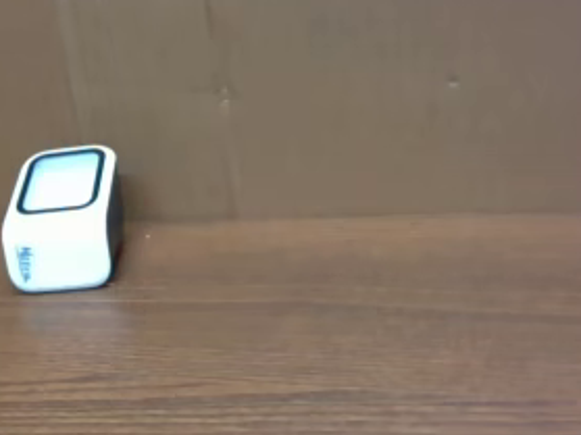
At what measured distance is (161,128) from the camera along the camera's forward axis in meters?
0.635

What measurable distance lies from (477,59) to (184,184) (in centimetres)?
27.8

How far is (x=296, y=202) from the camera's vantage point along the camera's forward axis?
64.6cm

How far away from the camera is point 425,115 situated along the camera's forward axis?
1.958 ft

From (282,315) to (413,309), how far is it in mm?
90

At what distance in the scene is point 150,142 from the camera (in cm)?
64.3

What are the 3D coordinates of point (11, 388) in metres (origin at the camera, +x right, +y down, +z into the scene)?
(-0.185, 0.114, 0.422)

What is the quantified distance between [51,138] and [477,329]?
1.438 ft

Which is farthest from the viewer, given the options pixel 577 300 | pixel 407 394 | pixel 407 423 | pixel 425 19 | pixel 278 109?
pixel 278 109

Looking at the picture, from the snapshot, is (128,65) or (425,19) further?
(128,65)

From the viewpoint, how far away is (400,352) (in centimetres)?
44.0

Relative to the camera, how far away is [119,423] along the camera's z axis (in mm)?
387

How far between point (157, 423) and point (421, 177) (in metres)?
0.338

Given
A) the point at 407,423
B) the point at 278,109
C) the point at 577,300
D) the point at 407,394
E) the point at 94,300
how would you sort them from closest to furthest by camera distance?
the point at 407,423 < the point at 407,394 < the point at 577,300 < the point at 94,300 < the point at 278,109

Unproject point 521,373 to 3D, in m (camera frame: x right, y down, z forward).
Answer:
(0.131, 0.091, 0.415)

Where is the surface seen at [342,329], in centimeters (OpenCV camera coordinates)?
(3.3, 7.6, 46.6)

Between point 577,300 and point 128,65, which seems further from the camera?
point 128,65

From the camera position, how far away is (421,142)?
60.6 centimetres

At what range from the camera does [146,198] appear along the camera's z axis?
668 mm

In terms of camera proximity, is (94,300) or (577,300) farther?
(94,300)

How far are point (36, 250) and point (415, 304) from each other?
0.967ft

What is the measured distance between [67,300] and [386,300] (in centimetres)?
24.8

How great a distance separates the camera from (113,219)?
57.1 cm
